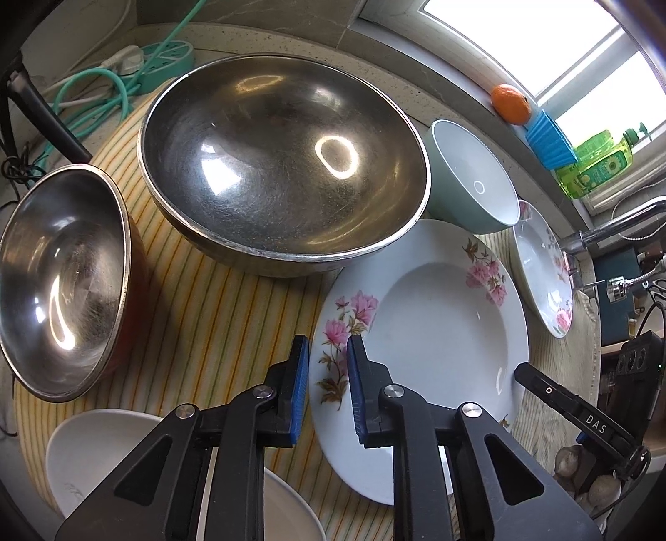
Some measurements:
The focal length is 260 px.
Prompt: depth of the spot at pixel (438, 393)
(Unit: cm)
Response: 15.6 centimetres

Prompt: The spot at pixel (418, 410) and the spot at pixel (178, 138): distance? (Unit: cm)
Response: 15.7 centimetres

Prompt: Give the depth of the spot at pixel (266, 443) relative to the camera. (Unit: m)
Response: 0.063 metres

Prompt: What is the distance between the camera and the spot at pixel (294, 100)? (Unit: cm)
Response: 13.4 centimetres

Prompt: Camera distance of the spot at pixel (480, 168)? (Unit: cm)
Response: 20.2 centimetres

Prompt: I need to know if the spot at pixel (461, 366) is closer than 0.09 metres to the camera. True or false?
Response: false

